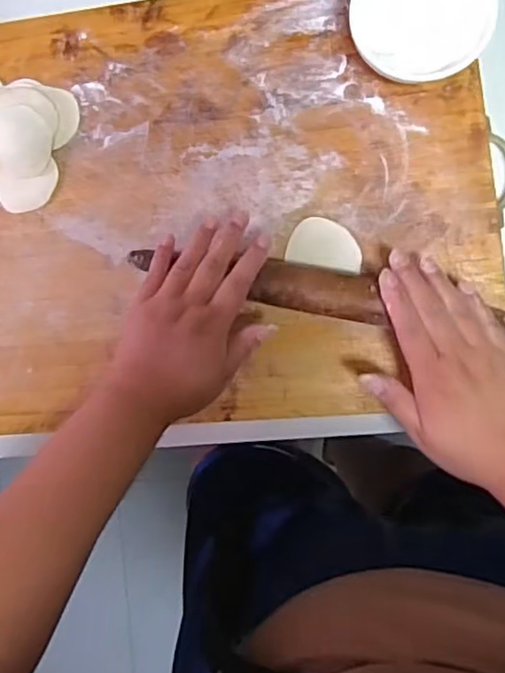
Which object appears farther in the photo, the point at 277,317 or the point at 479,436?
the point at 277,317

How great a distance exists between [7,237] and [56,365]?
11.5cm

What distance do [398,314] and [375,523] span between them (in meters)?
0.18

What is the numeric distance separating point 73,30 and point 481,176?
1.154ft

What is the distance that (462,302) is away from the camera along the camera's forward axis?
0.46 metres

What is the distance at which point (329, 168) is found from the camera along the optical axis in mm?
484

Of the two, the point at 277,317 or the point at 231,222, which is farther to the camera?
the point at 277,317

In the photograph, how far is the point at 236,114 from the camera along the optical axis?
0.48 metres

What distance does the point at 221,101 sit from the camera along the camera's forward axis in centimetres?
48.1

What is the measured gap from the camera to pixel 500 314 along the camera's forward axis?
0.47 m

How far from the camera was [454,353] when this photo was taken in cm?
44.7

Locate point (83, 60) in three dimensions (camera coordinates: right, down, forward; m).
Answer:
(-0.142, -0.234, 0.487)

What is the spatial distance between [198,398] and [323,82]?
0.858 feet

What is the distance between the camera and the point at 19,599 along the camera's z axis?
363mm

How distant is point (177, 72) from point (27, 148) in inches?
5.50

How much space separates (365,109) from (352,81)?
24 millimetres

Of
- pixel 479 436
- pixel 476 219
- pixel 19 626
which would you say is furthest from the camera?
pixel 476 219

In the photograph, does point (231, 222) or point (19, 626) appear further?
point (231, 222)

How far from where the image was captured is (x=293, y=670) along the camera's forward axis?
0.38m

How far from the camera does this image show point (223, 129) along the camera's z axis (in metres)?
0.48

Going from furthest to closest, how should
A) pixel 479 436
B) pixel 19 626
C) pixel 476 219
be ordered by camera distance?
1. pixel 476 219
2. pixel 479 436
3. pixel 19 626

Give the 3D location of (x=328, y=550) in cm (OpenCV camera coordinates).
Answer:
(5.4, 15.2, 50.7)

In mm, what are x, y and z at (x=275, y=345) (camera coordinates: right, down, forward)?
(17, 3, 501)
